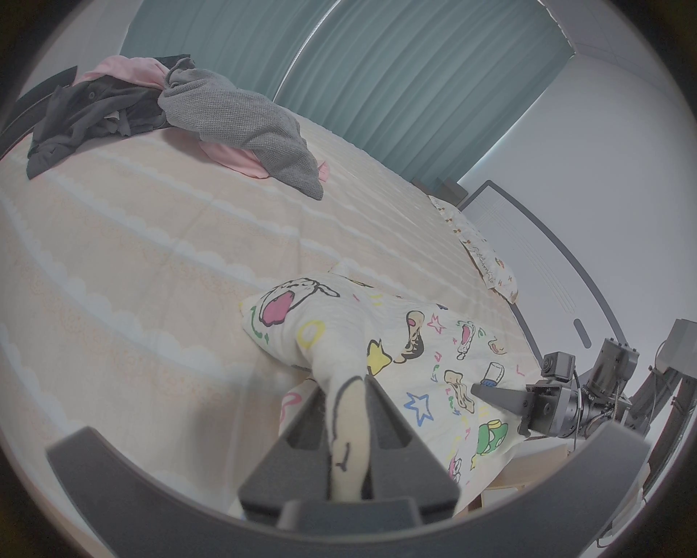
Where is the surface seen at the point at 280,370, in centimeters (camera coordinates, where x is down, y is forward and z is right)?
(6.2, 11.8, -4.6)

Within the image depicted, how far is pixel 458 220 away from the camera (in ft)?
3.073

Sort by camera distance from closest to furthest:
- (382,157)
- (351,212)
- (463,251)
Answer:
(351,212) → (463,251) → (382,157)

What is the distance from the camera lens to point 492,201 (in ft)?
3.683

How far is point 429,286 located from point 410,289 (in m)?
0.073

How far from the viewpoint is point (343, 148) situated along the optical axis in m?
0.733

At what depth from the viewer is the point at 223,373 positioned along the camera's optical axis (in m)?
0.095

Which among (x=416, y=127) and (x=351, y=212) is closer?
(x=351, y=212)

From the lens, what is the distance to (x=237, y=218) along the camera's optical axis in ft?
0.583

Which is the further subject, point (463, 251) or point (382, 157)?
point (382, 157)

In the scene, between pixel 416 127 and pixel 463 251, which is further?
pixel 416 127

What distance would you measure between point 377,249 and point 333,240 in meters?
0.085

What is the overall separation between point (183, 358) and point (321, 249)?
17.3 cm

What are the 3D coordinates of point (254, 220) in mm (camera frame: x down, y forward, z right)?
(-65, 190, -102)

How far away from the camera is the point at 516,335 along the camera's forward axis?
0.580 m

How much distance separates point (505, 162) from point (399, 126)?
0.905 m

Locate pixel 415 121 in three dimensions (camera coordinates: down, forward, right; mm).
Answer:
(-1190, 1113, 514)

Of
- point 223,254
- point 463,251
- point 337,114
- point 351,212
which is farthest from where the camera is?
point 337,114

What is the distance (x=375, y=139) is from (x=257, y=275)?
153.6 centimetres

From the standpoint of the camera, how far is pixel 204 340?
0.329 feet

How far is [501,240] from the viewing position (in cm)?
100.3

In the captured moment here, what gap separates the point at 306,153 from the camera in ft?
0.893
